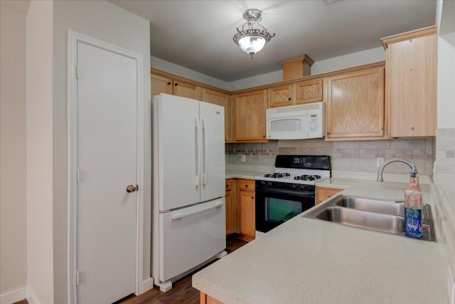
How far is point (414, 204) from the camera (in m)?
0.984
